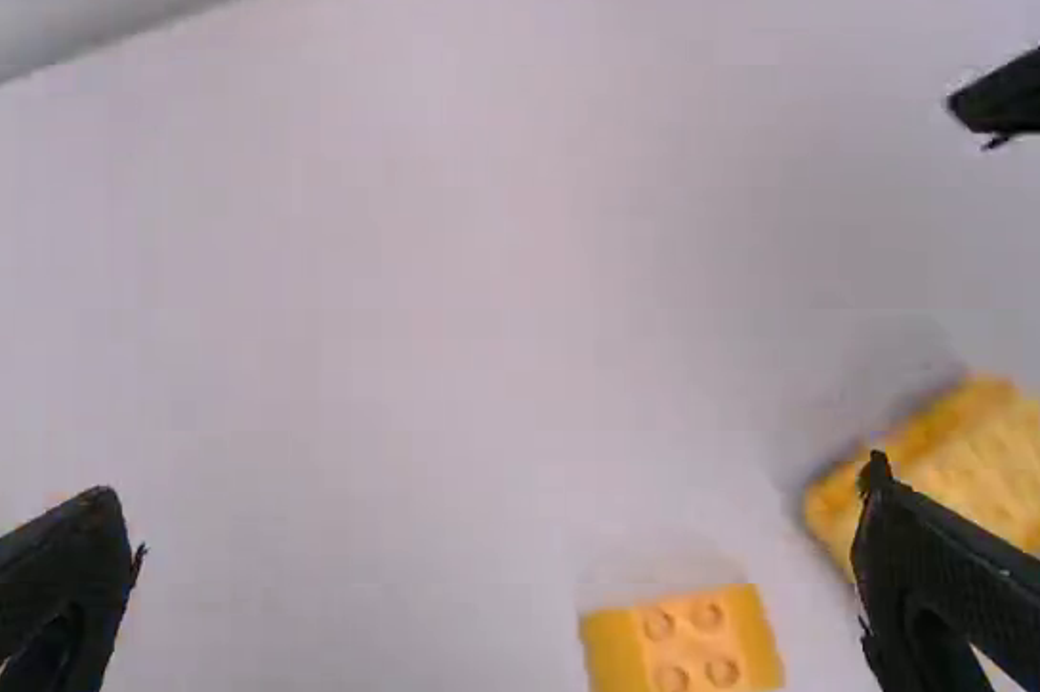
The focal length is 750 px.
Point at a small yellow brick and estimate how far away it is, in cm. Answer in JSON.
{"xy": [682, 649], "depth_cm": 23.7}
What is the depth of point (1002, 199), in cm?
34.1
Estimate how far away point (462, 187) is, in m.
0.351
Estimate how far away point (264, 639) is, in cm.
25.9
